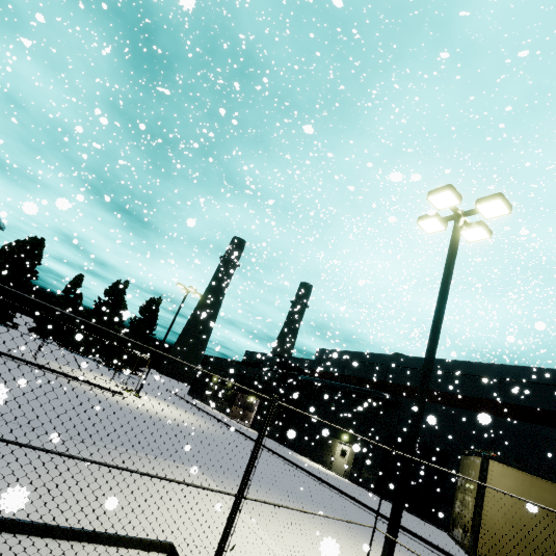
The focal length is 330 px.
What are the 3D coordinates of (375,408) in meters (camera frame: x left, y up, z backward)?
(-8.33, -11.34, -28.11)

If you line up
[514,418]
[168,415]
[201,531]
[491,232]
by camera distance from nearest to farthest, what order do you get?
[201,531], [491,232], [514,418], [168,415]

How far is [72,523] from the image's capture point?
5.06 metres

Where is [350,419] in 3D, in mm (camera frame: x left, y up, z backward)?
(-6585, -12982, -29779)

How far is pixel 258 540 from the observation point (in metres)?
7.25

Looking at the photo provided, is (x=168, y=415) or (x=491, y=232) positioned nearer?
(x=491, y=232)

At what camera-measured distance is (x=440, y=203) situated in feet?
32.0

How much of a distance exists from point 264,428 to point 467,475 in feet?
30.1

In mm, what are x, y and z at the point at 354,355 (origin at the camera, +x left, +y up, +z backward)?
(-7637, -7930, -32958)

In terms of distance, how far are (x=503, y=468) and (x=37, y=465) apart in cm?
1209

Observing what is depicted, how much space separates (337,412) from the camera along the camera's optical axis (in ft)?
103

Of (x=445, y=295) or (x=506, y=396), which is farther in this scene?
(x=506, y=396)

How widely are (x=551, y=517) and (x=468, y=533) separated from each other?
220cm

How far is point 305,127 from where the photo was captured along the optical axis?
5.72 meters

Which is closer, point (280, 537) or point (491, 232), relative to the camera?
point (280, 537)

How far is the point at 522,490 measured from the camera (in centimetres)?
931

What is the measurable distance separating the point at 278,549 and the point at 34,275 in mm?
63959

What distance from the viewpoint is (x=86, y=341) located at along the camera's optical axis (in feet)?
165

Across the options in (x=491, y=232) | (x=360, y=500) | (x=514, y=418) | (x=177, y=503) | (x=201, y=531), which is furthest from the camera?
(x=514, y=418)

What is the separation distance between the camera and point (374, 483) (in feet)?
82.1

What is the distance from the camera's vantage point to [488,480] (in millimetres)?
9567

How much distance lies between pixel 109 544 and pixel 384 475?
25220mm

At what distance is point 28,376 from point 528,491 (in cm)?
2194
